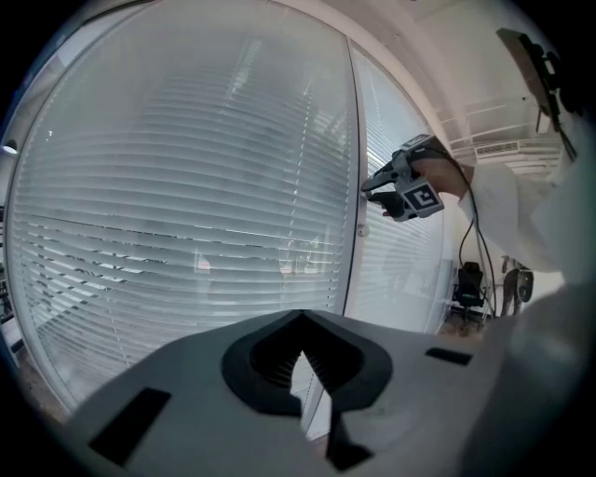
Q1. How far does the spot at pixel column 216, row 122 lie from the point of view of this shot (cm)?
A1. 20.1 centimetres

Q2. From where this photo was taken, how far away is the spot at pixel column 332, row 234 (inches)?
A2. 12.9 inches

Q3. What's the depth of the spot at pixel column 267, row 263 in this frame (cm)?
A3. 26.2 centimetres

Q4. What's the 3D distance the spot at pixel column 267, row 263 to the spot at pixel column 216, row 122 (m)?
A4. 0.298 metres

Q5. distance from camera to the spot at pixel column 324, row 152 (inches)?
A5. 12.3 inches

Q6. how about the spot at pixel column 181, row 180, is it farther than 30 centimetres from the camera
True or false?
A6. false

